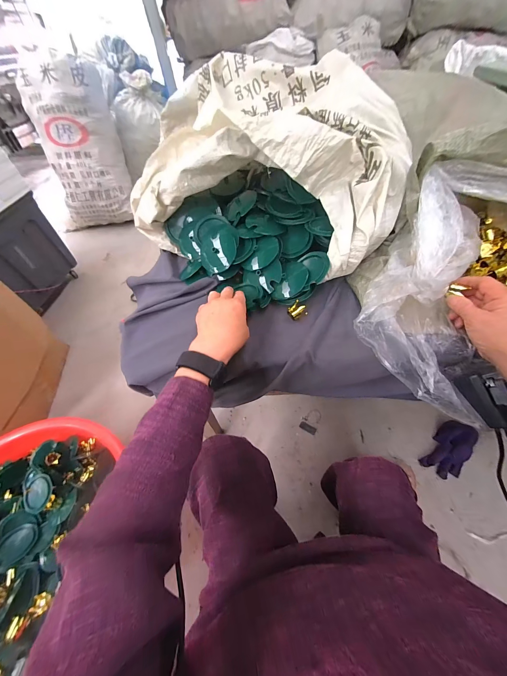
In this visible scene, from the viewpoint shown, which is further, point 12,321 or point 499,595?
point 12,321

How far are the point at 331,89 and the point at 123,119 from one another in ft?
5.555

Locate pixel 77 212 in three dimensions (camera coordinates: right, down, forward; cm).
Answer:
(-111.9, -79.9, 157.4)

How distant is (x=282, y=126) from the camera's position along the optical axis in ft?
1.277

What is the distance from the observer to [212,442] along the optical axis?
41.1cm

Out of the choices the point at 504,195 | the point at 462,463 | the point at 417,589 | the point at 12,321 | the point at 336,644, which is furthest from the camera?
the point at 12,321

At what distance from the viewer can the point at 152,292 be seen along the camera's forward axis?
494mm

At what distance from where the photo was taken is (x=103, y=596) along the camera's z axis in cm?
17.0

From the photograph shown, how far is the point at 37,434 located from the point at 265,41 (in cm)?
232.4

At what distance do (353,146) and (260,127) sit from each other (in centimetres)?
14.9

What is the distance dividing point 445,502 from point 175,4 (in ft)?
9.366

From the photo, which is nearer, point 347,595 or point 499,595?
point 347,595

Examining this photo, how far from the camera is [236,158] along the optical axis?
0.416m

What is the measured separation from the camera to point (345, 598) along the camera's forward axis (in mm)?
229

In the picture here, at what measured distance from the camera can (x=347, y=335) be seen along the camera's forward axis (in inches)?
14.84

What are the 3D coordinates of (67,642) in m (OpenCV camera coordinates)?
(-0.118, 0.193, 0.157)

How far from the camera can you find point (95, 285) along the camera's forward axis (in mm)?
1325

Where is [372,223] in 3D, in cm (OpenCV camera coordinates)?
(18.3, -17.6, 38.1)

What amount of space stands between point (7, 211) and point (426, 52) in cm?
253.5

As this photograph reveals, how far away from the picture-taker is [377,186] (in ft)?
1.229

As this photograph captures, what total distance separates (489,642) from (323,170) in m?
0.565

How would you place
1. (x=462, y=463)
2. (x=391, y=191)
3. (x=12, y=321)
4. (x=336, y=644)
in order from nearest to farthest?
(x=336, y=644) < (x=391, y=191) < (x=462, y=463) < (x=12, y=321)

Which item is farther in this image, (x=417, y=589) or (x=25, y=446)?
(x=25, y=446)
